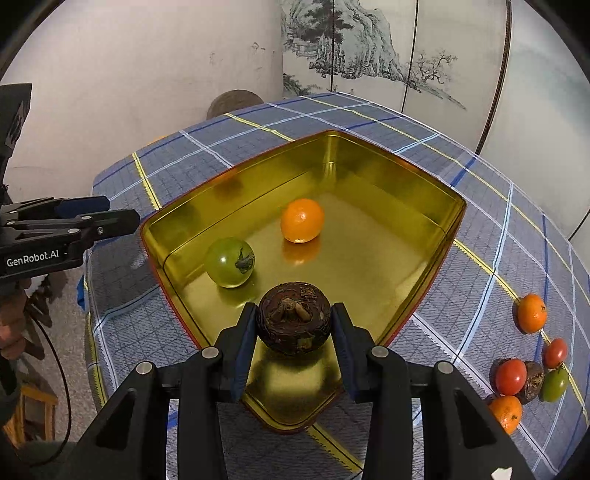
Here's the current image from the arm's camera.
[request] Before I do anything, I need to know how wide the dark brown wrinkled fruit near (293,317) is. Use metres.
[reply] Roughly 0.04 metres
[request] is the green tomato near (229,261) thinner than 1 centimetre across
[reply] No
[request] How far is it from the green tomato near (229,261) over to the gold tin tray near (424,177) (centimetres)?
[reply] Roughly 19 centimetres
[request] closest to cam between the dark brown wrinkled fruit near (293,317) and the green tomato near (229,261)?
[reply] The dark brown wrinkled fruit
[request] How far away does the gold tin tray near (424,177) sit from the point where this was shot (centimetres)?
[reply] Roughly 19 centimetres
